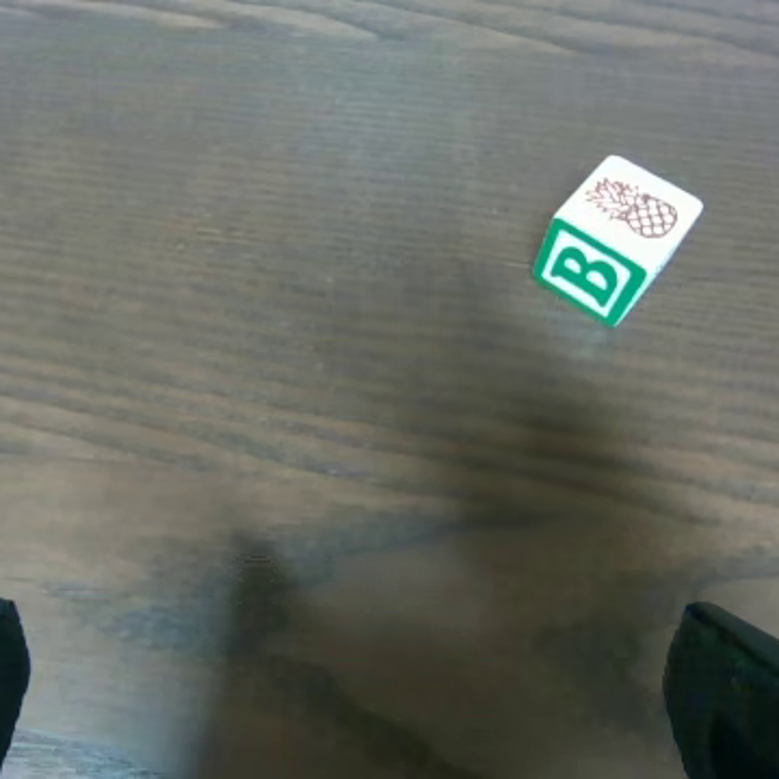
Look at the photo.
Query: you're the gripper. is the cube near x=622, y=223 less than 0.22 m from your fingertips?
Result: yes
